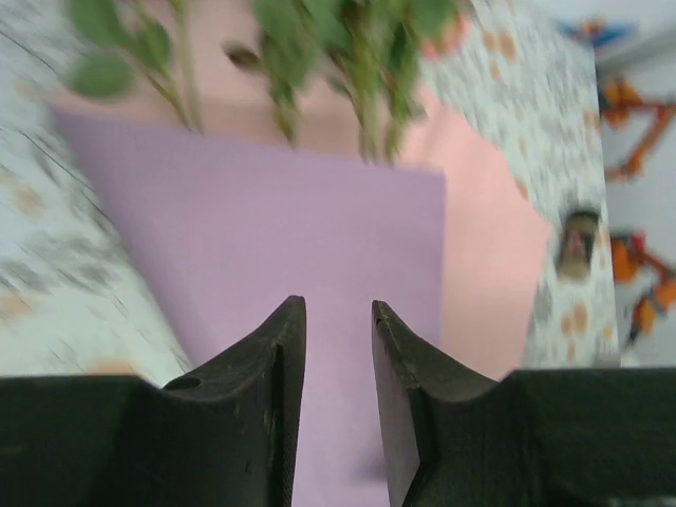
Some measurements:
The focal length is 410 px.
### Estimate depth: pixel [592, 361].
24.2 inches.

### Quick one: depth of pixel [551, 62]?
24.5 inches.

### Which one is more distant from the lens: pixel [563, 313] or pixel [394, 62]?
Pixel [563, 313].

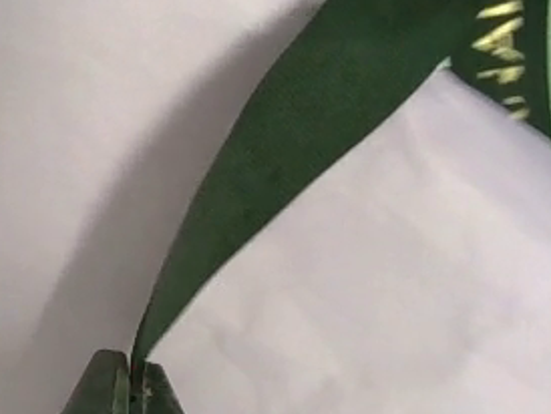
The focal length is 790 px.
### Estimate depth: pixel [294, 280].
6.4 inches.

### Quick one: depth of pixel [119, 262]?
6.6 inches.

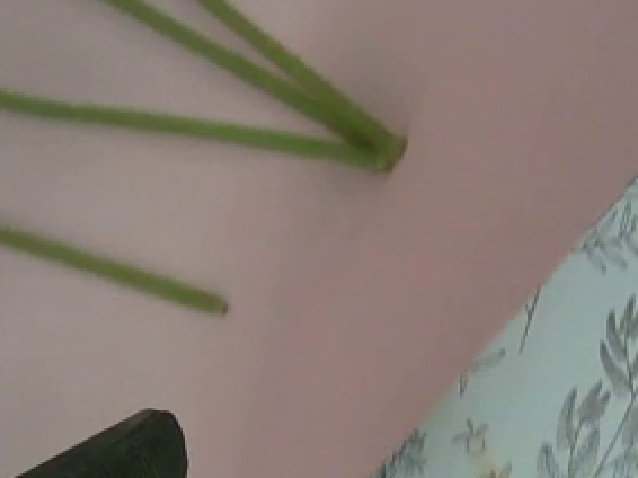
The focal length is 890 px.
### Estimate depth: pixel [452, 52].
9.7 inches.

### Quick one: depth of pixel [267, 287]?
10.5 inches.

